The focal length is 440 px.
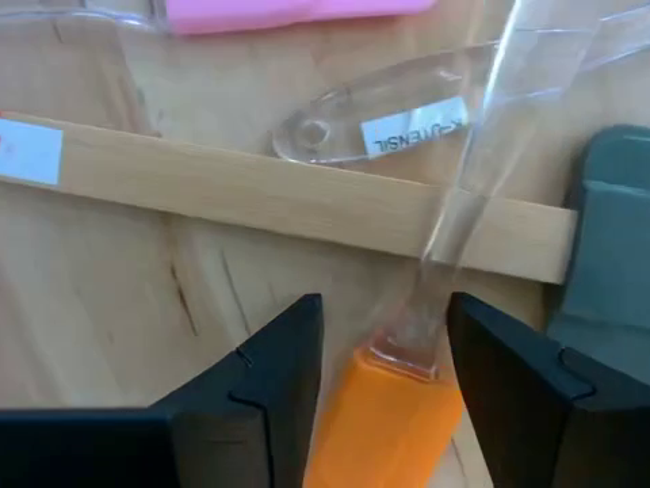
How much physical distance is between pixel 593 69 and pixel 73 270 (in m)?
0.12

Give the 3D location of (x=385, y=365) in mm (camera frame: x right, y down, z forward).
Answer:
(13, 27, 97)

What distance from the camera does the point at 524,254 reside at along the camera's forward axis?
9.4 centimetres

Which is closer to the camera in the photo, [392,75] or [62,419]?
[62,419]

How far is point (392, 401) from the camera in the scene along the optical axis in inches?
3.80

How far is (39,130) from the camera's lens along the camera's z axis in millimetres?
89

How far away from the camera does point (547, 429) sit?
0.06m

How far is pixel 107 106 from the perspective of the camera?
0.09 m

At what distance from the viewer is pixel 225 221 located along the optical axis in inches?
3.66

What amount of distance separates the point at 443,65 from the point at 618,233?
0.05 meters

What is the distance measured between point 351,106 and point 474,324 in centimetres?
5.2

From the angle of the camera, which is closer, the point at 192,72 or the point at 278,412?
the point at 278,412

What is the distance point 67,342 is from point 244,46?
7.4cm

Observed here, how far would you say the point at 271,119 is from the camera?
0.305ft

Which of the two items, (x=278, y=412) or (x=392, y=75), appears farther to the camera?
(x=392, y=75)

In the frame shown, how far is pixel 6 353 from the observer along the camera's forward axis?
0.324 ft

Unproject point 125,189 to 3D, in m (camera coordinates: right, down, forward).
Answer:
(-0.040, -0.011, 0.091)
